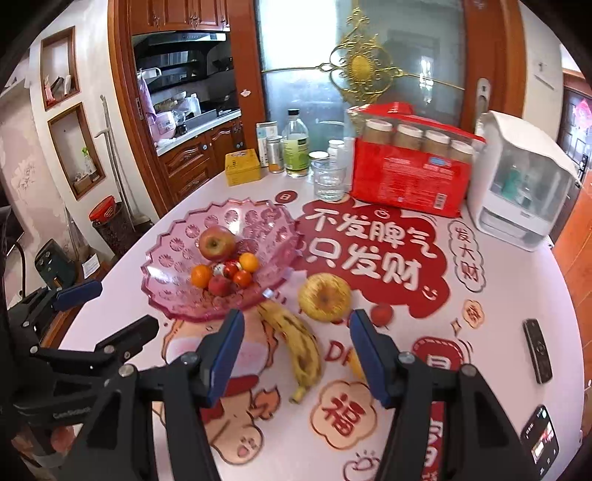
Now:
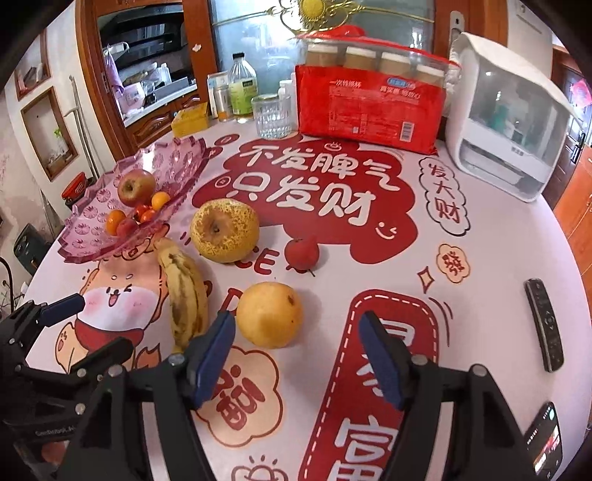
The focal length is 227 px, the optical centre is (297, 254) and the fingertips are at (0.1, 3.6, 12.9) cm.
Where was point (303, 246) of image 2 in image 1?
[382, 311]
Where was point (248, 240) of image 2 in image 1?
[347, 307]
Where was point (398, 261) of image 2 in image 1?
[439, 316]
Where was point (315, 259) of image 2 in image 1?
[389, 318]
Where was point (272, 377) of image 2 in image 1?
[369, 398]
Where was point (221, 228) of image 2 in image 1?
[330, 299]
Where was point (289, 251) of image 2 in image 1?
[374, 314]
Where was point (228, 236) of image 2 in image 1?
[336, 305]
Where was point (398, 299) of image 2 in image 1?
[440, 342]
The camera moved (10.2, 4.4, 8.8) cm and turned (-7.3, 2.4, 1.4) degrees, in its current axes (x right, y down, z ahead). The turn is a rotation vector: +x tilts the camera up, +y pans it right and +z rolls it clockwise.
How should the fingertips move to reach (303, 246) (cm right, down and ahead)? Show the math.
Same point in image 1: (382, 311)
Lens distortion: too large to triangulate
Depth ≈ 20.8 cm
Right of the camera = (x − centre x) × depth / focal length = (303 − 297) × 20.8 / 227 = 0.5 cm
Down from the camera = (y − centre y) × depth / focal length = (246 − 254) × 20.8 / 227 = -0.7 cm
From the fingertips = (right, down, depth) − fingertips = (0.5, -0.7, 20.8) − (0.1, 3.6, 12.9) = (0.4, -4.3, 7.9) cm
If I closed now, would that point be between the fingertips? no
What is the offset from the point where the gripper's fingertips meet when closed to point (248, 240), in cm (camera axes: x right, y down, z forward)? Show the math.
Same point in image 1: (347, 307)
Lens distortion: small
With the camera's turn undone = (347, 307) rotated by (7.3, -2.4, -1.4) degrees = (337, 276)
Disparity in x = 337 − 248 = 89 px
Pixels from centre = 337 − 297 = 40 px
Depth = (focal length × move right − pixels from centre × move ahead) / disparity = (227 × 10.2 − 40 × 8.8) / 89 = (2315.4 − 352) / 89 = 1963.4 / 89 = 22.1 cm
Right of the camera = (x − centre x) × depth / focal length = (248 − 297) × 22.1 / 227 = -4.8 cm
Down from the camera = (y − centre y) × depth / focal length = (240 − 254) × 22.1 / 227 = -1.4 cm
From the fingertips = (right, down, depth) − fingertips = (-4.8, -1.4, 22.1) − (0.1, 3.6, 12.9) = (-4.9, -5.0, 9.2) cm
If I closed now, would that point be between the fingertips? no
